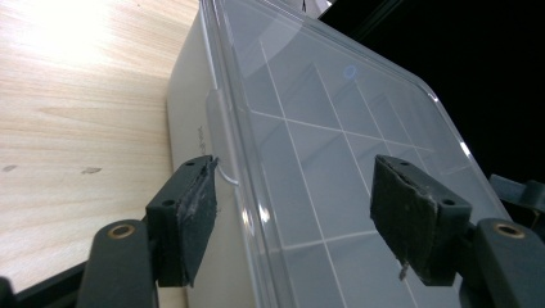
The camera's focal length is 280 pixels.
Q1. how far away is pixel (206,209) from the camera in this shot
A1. It's roughly 3.3 inches from the lens.

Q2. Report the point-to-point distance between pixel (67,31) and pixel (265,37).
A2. Just about 5.3 inches.

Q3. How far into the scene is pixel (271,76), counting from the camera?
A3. Approximately 8.3 inches.

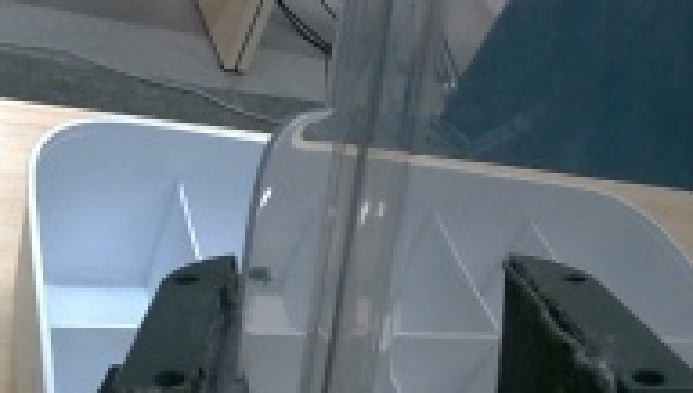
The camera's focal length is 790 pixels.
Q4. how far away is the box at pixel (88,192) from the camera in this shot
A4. It's roughly 11.5 inches from the lens.

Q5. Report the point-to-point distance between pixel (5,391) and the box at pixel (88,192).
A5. Just about 3.1 inches.

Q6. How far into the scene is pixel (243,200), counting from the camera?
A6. Approximately 12.7 inches.

